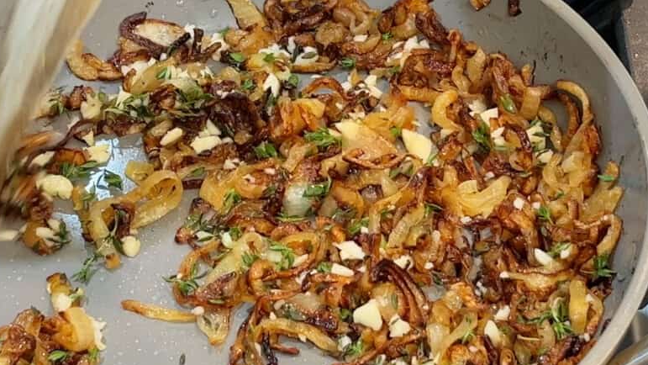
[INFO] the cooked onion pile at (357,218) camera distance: 47.6 cm.
